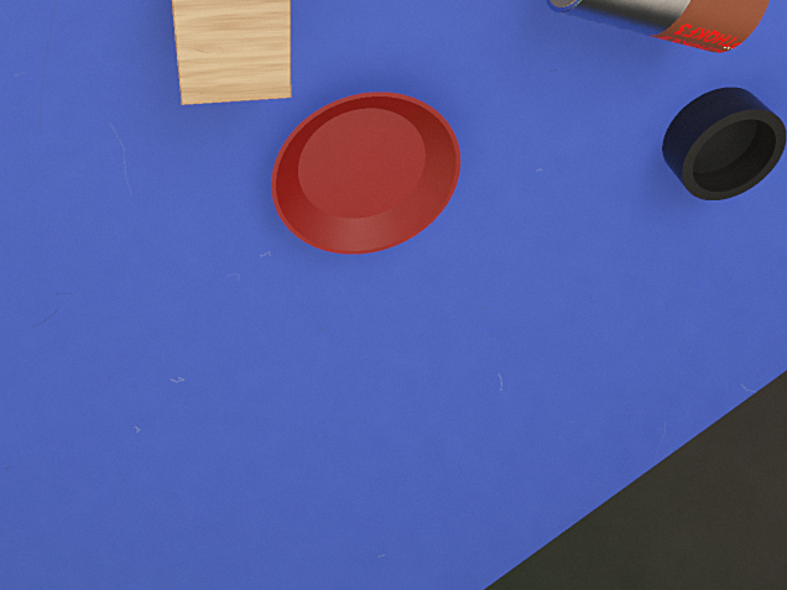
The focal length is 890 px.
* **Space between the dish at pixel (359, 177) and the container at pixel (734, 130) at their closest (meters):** 0.084
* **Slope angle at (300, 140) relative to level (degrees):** 41
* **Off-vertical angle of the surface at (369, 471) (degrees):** 90
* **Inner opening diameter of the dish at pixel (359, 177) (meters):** 0.066
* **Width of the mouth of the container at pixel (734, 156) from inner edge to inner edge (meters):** 0.032
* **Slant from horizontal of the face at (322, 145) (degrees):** 0
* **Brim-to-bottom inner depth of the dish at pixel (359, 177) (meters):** 0.008
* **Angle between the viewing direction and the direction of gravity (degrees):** 44
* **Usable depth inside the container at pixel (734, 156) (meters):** 0.013
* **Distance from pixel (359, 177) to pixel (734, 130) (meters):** 0.146
